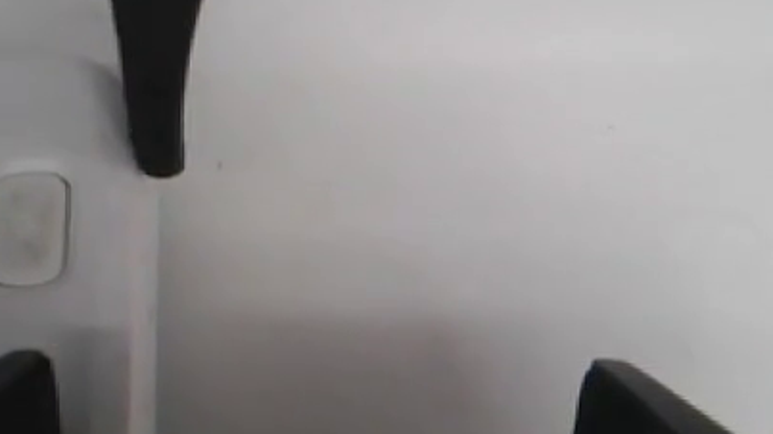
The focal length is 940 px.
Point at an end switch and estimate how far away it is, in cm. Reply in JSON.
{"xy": [27, 229], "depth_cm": 12.9}
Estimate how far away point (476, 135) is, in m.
0.161
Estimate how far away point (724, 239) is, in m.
0.155
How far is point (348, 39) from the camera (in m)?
0.167
